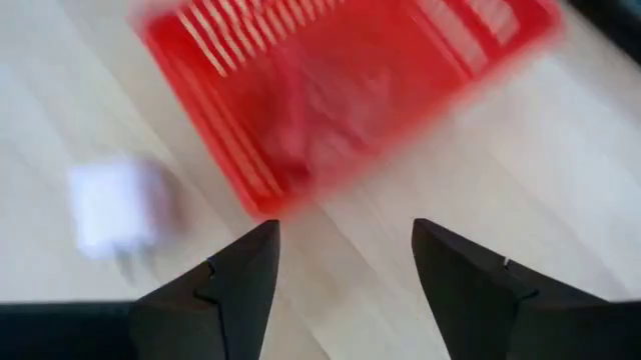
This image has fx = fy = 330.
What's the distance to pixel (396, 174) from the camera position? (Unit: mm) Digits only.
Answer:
182
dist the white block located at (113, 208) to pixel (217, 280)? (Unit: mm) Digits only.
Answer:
124
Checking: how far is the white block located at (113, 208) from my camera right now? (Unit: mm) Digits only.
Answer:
159
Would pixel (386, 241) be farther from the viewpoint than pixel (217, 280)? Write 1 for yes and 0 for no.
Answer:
1
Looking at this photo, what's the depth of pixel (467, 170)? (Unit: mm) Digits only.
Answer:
181
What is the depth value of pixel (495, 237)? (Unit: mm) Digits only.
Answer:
174
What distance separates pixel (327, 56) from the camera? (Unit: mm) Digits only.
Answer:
193
